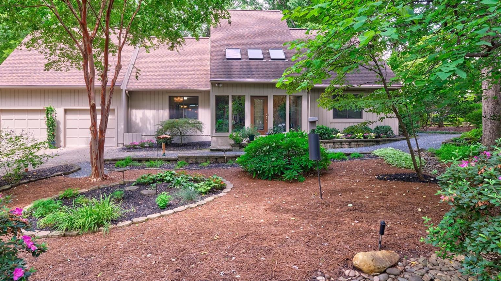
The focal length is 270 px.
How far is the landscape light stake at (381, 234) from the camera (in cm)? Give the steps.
Edges: (383, 220), (379, 249)
True size ≈ 28.3 cm
Size in the image = √((383 - 379)² + (249 - 220)²) = 29 px
Depth = focal length × true size / size in the image = 270 × 28.3 / 29 = 263.5 cm
